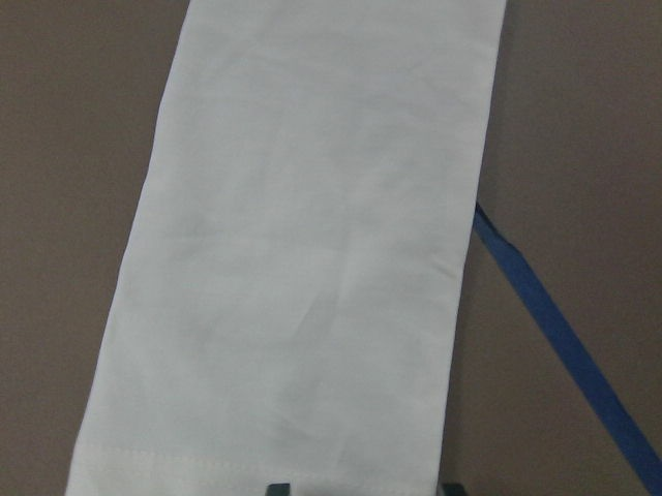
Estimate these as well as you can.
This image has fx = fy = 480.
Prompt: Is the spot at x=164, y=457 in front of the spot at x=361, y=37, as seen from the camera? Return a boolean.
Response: true

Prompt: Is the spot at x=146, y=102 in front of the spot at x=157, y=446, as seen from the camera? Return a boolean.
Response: false

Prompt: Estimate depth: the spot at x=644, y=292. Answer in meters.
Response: roughly 0.176 m

